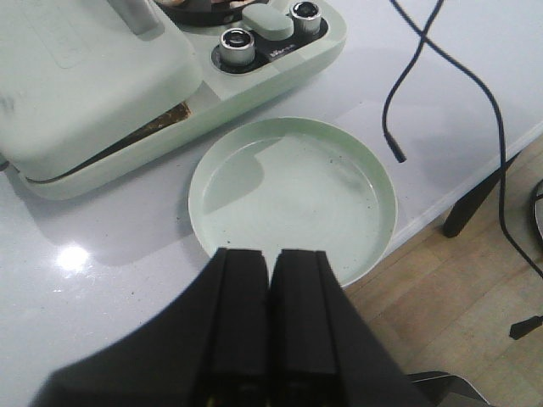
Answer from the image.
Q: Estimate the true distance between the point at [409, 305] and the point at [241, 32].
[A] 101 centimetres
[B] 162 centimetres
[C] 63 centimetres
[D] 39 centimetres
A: [A] 101 centimetres
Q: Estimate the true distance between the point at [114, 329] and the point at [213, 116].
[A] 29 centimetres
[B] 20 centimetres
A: [B] 20 centimetres
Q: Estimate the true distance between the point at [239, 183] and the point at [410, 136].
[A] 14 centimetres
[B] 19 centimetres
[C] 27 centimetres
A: [B] 19 centimetres
